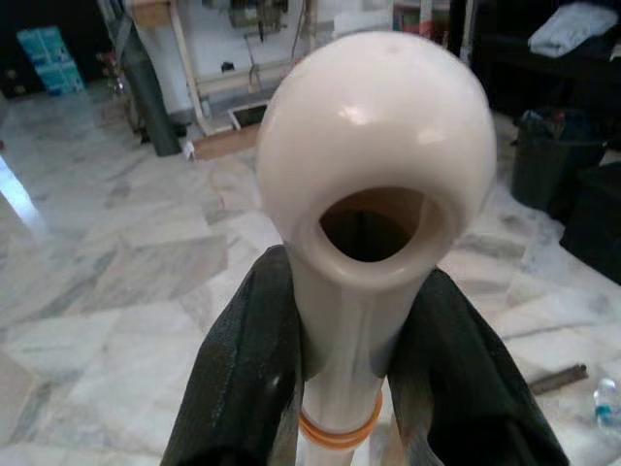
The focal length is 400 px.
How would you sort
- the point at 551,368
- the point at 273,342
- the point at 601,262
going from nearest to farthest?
the point at 273,342 → the point at 551,368 → the point at 601,262

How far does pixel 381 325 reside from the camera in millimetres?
67

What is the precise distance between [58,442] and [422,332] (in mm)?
1085

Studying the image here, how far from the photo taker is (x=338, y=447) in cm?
10.5

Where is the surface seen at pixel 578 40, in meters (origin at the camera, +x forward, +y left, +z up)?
(1.267, -0.867, 0.624)

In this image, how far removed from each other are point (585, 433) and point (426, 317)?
3.159ft

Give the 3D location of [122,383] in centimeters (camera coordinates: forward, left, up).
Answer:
(96.5, 46.1, -37.0)

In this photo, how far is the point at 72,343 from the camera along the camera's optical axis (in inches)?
42.47

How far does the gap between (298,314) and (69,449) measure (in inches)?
41.35

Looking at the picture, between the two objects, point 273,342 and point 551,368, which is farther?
point 551,368

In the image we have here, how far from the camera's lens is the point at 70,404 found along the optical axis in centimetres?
93.9

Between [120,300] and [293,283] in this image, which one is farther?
[120,300]

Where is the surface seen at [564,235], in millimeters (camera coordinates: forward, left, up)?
(1182, -765, -7)

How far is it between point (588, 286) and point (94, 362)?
1330 mm

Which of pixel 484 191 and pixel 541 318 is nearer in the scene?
pixel 484 191

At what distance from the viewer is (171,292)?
1.194m

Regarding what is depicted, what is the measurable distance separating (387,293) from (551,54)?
5.247 ft

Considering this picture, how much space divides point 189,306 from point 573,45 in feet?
4.796

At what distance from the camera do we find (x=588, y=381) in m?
0.859

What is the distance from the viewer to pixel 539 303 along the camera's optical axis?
3.401 ft

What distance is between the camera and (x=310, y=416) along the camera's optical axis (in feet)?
0.330

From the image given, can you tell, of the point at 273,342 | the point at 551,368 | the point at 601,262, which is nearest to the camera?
the point at 273,342

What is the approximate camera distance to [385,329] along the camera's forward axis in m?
0.068
